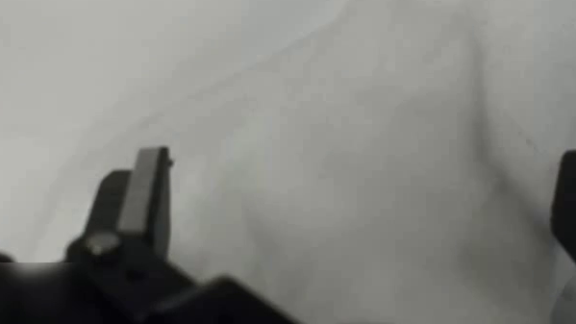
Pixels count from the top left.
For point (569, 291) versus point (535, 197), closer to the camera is point (535, 197).
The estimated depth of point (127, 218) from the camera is 12.6 cm.
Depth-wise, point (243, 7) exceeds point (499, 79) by 3.2 cm.
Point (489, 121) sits 18.4 cm from the camera.
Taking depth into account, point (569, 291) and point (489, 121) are 6.6 cm apart.
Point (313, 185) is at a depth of 19.2 cm.
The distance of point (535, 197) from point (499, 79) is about 3.1 cm.
